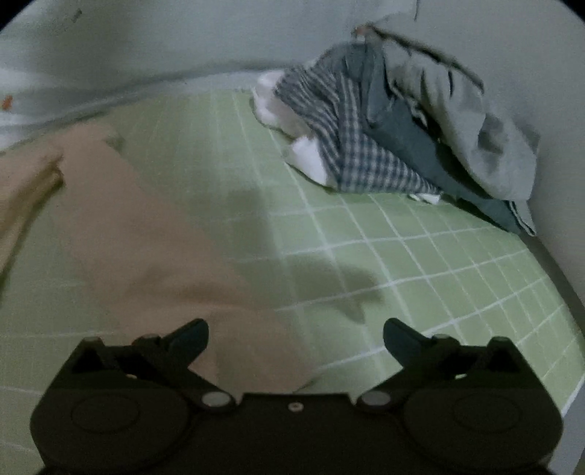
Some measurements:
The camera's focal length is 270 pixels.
Weighing the point at (324, 241) against the point at (264, 63) for camera distance, the nearer is the point at (324, 241).
The point at (202, 229) appears at a camera distance of 227 millimeters.
Looking through the camera, the point at (318, 250) is about 224 millimeters away.
Seen from the camera, the point at (242, 209) lies at a depth of 249 millimeters.
The distance between the lens and the point at (447, 104) is 205 millimeters.
From the point at (318, 250) to the point at (287, 299) it is 54 millimeters.
